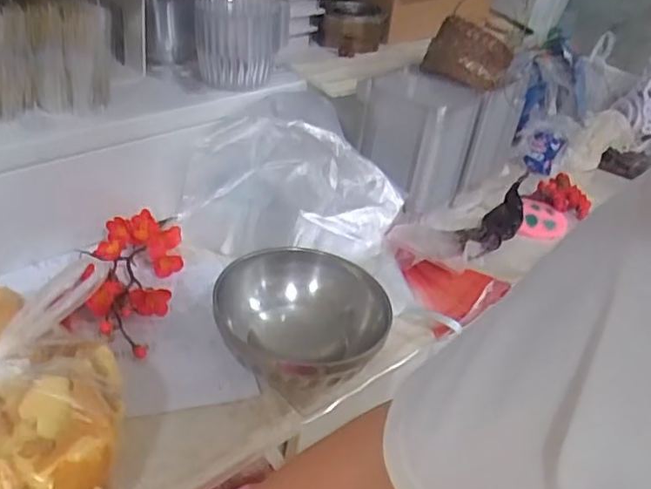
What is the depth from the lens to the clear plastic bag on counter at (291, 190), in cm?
79.8
